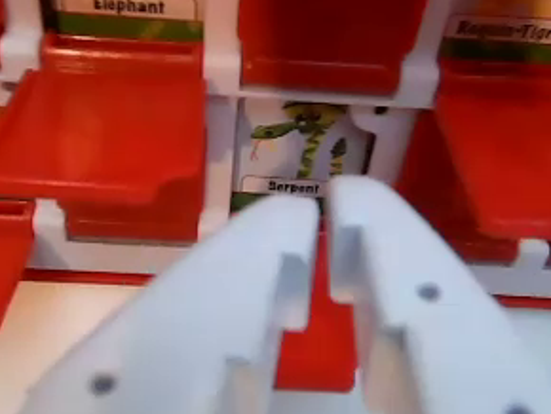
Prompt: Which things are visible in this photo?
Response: A white gripper, red plastic flaps in a red and white frame, several picture cards with printed labels, and a pale surface are visible.

Prompt: What distance separates the Serpent card at [295, 152] from the camera (cm)? Number only.
Response: 12.5

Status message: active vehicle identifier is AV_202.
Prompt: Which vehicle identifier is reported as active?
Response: The active vehicle identifier is AV_202.

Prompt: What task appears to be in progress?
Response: The gripper appears to be moving or preparing to move the flaps of a picture guessing game.

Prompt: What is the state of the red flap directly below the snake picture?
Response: Lowered, exposing the picture

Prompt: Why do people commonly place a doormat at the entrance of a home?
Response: A doormat allows people to wipe dirt and moisture from their shoes before entering.

Prompt: Need the camera-distance difference: pixel [52, 209] minus pixel [76, 388]. I need it in cm. Number only.
Response: 6.2

Prompt: Is pixel [46, 312] more in the foreground than pixel [449, 37]? True or false?
Response: False.

